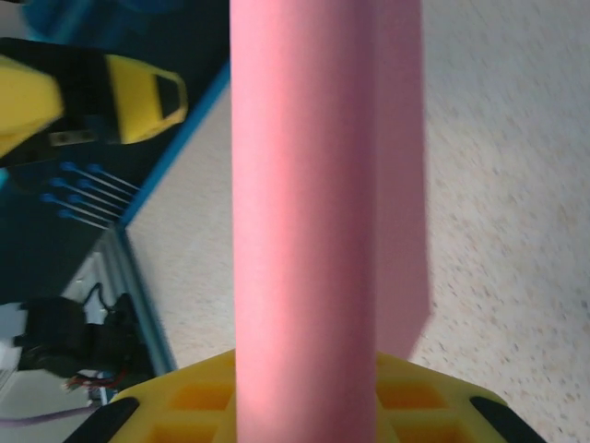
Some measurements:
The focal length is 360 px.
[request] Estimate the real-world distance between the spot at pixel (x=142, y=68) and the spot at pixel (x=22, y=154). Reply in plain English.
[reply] 8.7 cm
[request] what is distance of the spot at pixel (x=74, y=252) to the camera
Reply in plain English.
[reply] 75.2 cm, roughly.
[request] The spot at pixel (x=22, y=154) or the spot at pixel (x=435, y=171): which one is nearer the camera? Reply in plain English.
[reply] That would be the spot at pixel (x=22, y=154).
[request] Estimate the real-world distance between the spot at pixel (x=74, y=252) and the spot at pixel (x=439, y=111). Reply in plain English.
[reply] Estimated: 74.5 cm.
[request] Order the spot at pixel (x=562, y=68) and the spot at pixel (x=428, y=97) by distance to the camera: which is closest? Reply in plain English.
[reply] The spot at pixel (x=562, y=68), it seems.
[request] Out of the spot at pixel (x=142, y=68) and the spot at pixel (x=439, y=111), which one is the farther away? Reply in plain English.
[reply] That would be the spot at pixel (x=439, y=111).
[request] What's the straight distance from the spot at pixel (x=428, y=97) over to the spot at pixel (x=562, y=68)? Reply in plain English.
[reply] It's about 11.5 cm.
